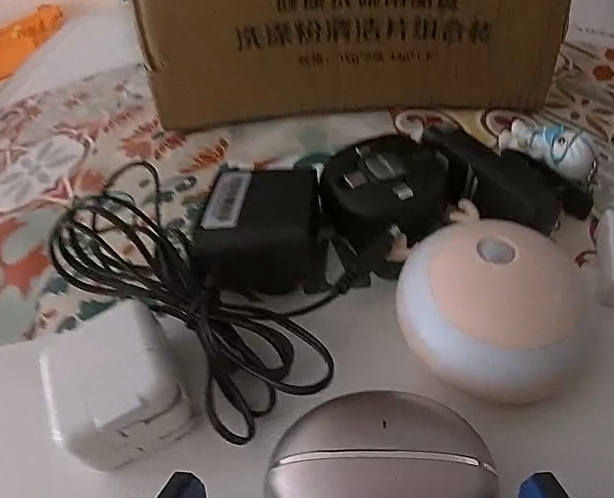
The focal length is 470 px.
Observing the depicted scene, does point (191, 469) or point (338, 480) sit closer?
point (338, 480)

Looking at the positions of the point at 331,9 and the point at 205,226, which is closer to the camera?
the point at 205,226

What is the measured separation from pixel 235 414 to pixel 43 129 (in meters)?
0.297

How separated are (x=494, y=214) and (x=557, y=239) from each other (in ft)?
0.120

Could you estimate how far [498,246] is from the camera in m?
0.148

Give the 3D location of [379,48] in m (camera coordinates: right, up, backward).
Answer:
(0.035, 0.108, -0.233)

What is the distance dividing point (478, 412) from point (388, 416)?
0.042 m

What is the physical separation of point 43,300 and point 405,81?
21.5cm

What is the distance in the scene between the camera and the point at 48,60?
18.20 inches

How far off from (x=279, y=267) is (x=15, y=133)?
1.010 ft

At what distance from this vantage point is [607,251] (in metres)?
0.172

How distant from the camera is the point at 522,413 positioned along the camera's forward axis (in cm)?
13.9

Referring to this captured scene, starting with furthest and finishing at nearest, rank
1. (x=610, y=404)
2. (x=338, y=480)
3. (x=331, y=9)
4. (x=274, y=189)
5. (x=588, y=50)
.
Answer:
(x=588, y=50)
(x=331, y=9)
(x=274, y=189)
(x=610, y=404)
(x=338, y=480)

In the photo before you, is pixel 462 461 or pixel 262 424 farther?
pixel 262 424

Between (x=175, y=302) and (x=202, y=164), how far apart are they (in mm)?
115

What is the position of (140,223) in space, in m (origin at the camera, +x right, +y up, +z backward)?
(-0.082, 0.015, -0.224)

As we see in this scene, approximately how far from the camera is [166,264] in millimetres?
165

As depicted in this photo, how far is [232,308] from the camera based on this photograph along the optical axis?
158mm

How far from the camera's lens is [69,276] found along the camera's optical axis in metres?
0.166

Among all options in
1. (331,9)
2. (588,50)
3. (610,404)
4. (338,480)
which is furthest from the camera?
(588,50)

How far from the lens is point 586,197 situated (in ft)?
0.636

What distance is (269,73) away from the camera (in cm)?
24.3

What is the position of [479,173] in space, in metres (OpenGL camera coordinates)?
(0.071, 0.034, -0.189)
